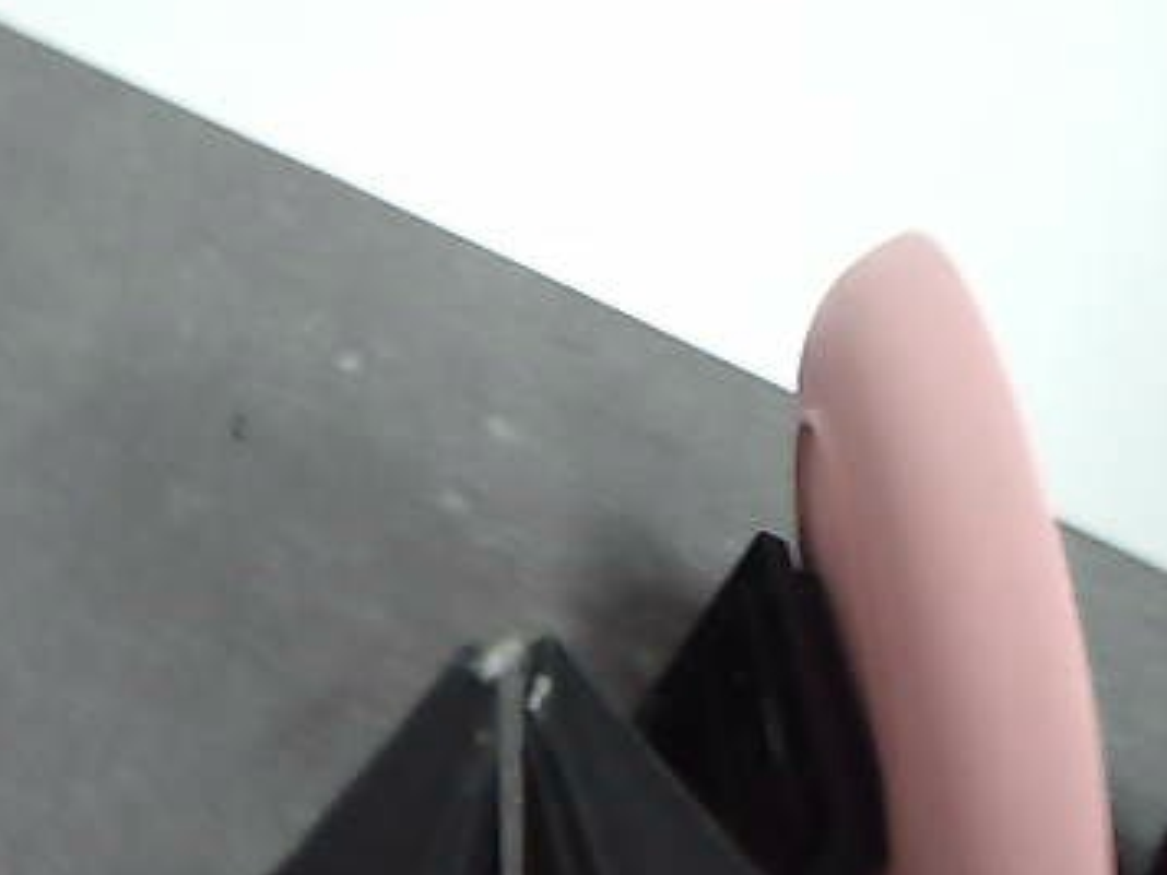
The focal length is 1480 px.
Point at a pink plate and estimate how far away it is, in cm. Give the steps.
Pixel: (929, 535)
Endpoints: (863, 691), (1082, 648)
Apparent span = √((1082 - 863)² + (691 - 648)²) = 223 px
Real span ≈ 4.3 cm
Depth = focal length · real span / apparent span = 1480 · 4.3 / 223 = 28.5 cm
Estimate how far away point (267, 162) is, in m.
0.715
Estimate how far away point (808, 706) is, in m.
0.330
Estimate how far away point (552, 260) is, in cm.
76.1
